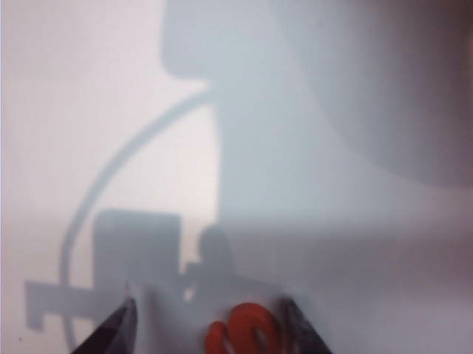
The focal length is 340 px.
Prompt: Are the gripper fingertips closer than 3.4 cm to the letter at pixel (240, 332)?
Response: yes

